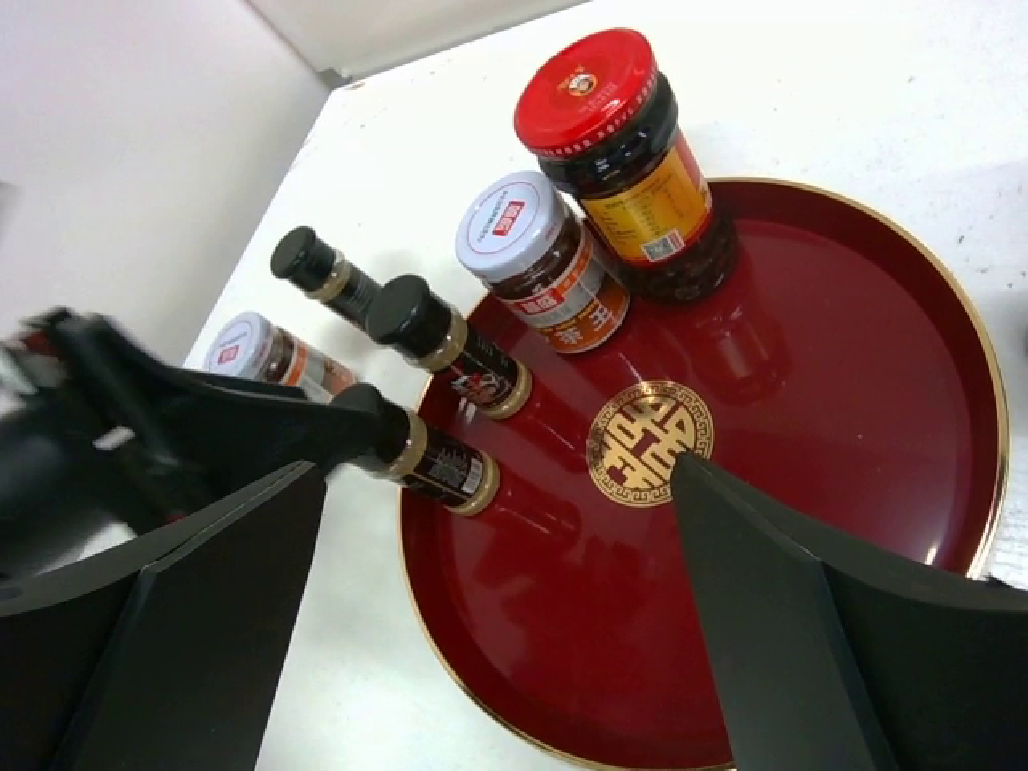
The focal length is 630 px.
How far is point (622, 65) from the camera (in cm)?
25.6
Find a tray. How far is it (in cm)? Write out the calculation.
Location: (832, 376)
Opposite edges: (440, 660), (944, 270)
Size in the image = √((944 − 440)² + (660 − 270)²) = 637 px
True size ≈ 28.8 cm
Depth = focal length × true size ÷ size in the image = 630 × 28.8 ÷ 637 = 28.5 cm
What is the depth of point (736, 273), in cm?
34.3
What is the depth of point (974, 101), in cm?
31.4
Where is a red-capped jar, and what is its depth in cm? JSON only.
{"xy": [598, 113], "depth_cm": 25.1}
